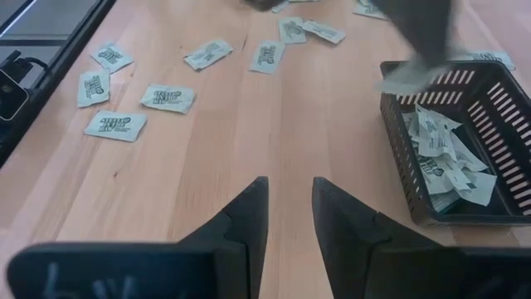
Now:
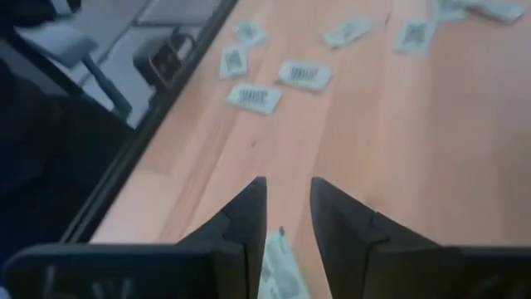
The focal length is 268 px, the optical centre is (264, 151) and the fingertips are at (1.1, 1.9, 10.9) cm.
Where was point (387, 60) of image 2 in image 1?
[245, 79]
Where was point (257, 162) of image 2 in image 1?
[120, 192]
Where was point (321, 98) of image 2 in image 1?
[186, 119]
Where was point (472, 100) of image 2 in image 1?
[312, 110]
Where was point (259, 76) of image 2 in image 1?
[122, 102]
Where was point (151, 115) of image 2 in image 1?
out of view
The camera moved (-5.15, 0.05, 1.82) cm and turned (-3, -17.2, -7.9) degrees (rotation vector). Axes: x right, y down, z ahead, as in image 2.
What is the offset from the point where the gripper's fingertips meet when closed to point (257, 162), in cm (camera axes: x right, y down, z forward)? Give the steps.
In image 1: (120, 192)
Lens distortion: small
Without the rotation = (120, 192) rotated by (3, 17.2, 7.9) degrees = (209, 161)
Disparity in x = 209 − 257 = -48 px
Pixels from centre = 209 − 264 = -55 px
Depth = (focal length × move right − pixels from centre × move ahead) / disparity = (268 × (-5.15) − (-55) × 1.82) / (-48) = (-1380.2 − (-100.1)) / (-48) = -1280.1 / (-48) = 26.7 cm
Right of the camera = (x − centre x) × depth / focal length = (257 − 264) × 26.7 / 268 = -0.7 cm
Down from the camera = (y − centre y) × depth / focal length = (162 − 151) × 26.7 / 268 = 1.1 cm
From the fingertips = (right, down, depth) − fingertips = (-0.7, 1.1, 26.7) − (1.1, 1.9, 10.9) = (-1.8, -0.8, 15.8) cm
Between the fingers? no
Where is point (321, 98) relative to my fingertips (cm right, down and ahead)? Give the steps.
In image 1: (186, 119)
Lens distortion: small
Without the rotation = (186, 119) rotated by (3, 17.2, 7.9) degrees = (274, 101)
Disparity in x = 274 − 321 = -47 px
Pixels from centre = 274 − 264 = 10 px
Depth = (focal length × move right − pixels from centre × move ahead) / disparity = (268 × (-5.15) − 10 × 1.82) / (-47) = (-1380.2 − 18.2) / (-47) = -1398.4 / (-47) = 29.8 cm
Right of the camera = (x − centre x) × depth / focal length = (321 − 264) × 29.8 / 268 = 6.3 cm
Down from the camera = (y − centre y) × depth / focal length = (98 − 151) × 29.8 / 268 = -5.9 cm
From the fingertips = (right, down, depth) − fingertips = (6.3, -5.9, 29.8) − (1.1, 1.9, 10.9) = (5.2, -7.8, 18.9) cm
Between the fingers? no
